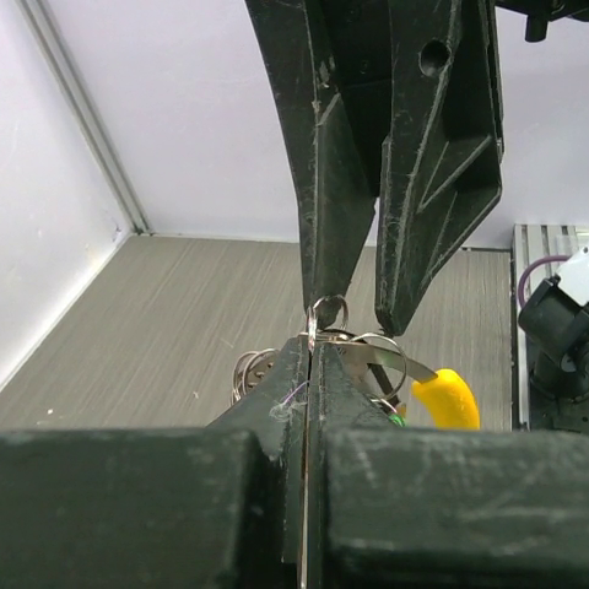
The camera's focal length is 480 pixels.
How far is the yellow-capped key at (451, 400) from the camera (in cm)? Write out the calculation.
True span: about 1.6 cm
Edges: (431, 415), (469, 388)
Apparent span = sqrt((469 - 431)^2 + (415 - 388)^2) = 47 px
Depth = focal length * true span / apparent span = 480 * 1.6 / 47 = 16.3 cm
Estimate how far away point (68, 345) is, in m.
0.75
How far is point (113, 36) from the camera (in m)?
0.73
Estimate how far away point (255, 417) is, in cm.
8.6
